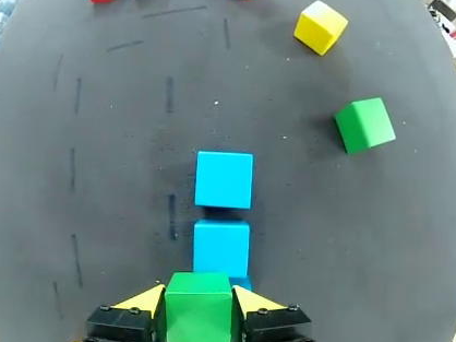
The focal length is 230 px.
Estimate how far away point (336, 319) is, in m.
0.140
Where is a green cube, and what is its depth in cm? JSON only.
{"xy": [363, 122], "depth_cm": 10.9}
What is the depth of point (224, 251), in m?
0.122
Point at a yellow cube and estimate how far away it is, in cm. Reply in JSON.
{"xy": [322, 24], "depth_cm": 10.9}
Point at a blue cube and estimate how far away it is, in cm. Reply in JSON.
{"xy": [225, 174], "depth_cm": 12.1}
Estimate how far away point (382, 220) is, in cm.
13.5
